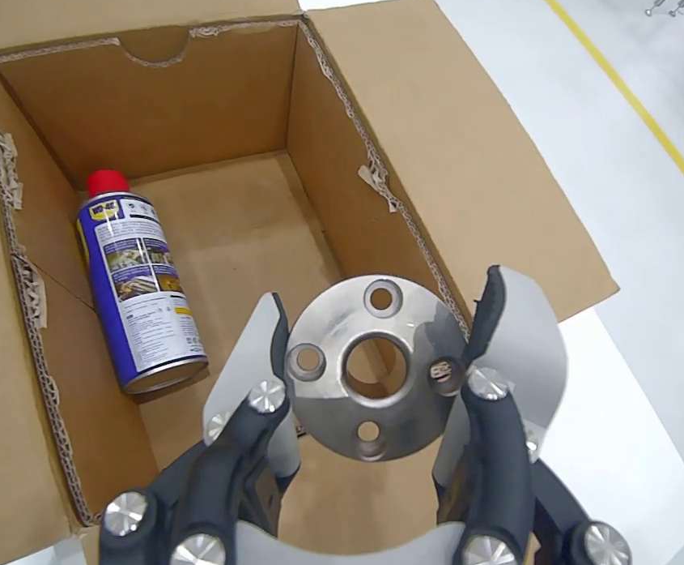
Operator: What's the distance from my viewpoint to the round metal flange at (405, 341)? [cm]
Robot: About 11.8 cm
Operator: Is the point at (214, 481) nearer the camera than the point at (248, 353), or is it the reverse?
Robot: The point at (214, 481)
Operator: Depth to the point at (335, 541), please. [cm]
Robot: About 32.0 cm
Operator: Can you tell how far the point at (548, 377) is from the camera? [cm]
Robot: About 9.0 cm
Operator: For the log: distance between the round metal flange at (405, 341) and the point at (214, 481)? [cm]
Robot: About 6.6 cm
